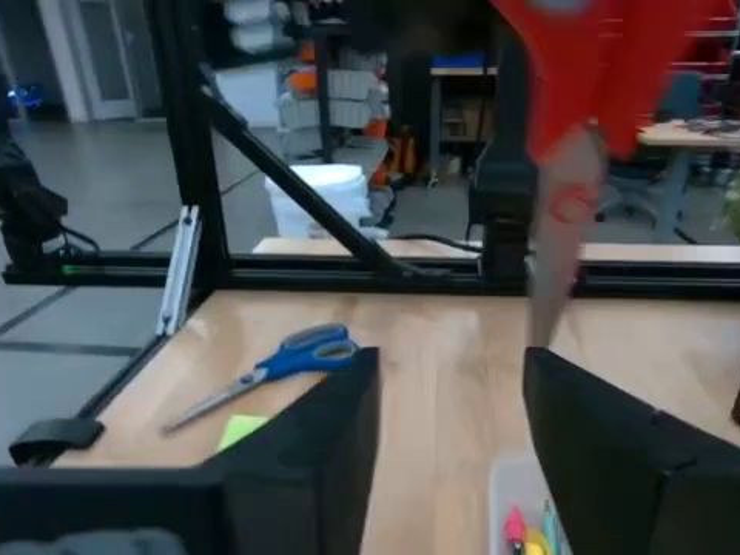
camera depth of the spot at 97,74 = 504.8 cm.
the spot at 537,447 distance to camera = 9.4 cm.
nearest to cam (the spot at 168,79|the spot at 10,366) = The spot at 168,79.
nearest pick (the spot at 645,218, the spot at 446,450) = The spot at 446,450.
